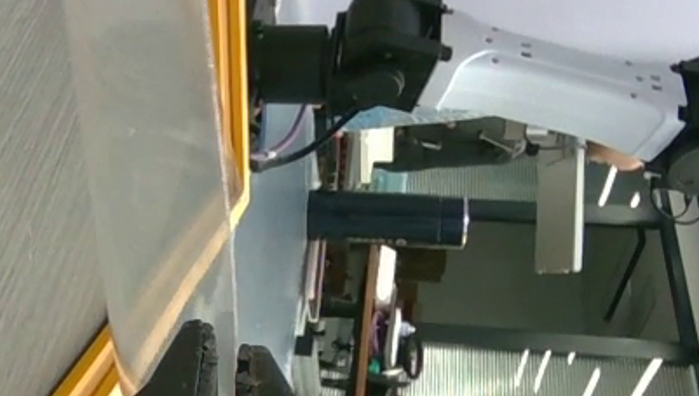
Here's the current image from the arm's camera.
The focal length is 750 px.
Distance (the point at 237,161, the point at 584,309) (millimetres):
4589
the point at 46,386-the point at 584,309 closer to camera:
point at 46,386
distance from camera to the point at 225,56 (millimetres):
507
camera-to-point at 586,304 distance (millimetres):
4850
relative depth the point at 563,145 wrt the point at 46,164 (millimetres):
953
